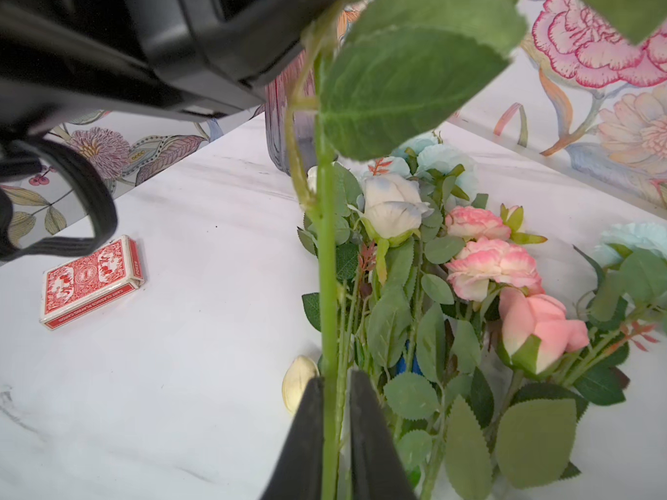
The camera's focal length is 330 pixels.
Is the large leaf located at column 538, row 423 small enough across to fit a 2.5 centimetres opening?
no
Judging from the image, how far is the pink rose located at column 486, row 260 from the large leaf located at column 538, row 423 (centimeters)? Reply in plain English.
Straight-line distance, the pink rose located at column 486, row 260 to the large leaf located at column 538, row 423: 11.0 centimetres.
